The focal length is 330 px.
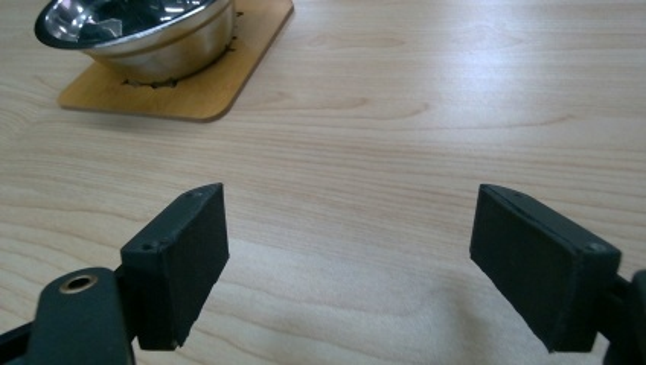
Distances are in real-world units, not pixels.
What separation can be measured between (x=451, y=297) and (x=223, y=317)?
85 millimetres

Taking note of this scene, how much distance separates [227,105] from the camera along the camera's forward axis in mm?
197

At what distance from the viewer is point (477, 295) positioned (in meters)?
0.117

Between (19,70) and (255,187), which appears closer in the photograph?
(255,187)

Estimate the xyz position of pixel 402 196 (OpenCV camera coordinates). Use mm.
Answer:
(35, 7, 145)

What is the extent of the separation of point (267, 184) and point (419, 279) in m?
0.081

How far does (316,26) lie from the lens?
0.787 ft

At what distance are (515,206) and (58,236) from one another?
19.8 cm

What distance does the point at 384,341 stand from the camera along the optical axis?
0.113 m

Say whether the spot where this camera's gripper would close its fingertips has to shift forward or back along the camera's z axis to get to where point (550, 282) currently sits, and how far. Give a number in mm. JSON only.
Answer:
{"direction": "back", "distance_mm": 46}

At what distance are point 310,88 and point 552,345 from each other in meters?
0.169

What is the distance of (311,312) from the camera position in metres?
0.123

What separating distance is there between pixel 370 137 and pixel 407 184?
0.111 ft

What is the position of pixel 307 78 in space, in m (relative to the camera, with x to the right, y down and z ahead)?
(-0.010, -0.065, 0.206)

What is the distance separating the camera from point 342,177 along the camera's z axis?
157mm

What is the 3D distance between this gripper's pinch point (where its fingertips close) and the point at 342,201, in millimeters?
37

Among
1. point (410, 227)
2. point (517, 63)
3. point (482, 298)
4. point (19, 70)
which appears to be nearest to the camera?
point (482, 298)

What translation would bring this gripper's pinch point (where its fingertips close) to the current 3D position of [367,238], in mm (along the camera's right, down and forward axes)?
(10, 16, 24)

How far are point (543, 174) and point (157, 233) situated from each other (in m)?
0.148

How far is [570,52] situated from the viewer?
181mm

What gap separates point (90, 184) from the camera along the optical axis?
182mm

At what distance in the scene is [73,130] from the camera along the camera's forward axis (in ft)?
0.706

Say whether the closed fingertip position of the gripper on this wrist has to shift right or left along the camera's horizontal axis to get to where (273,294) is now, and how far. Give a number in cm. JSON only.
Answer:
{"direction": "left", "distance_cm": 2.8}

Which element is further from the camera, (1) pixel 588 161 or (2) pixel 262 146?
(2) pixel 262 146

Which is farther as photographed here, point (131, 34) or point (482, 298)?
point (131, 34)

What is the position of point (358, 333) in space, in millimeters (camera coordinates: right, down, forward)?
(13, 53, 116)

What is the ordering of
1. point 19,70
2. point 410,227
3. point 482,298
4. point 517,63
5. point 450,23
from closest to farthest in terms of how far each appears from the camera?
1. point 482,298
2. point 410,227
3. point 517,63
4. point 450,23
5. point 19,70
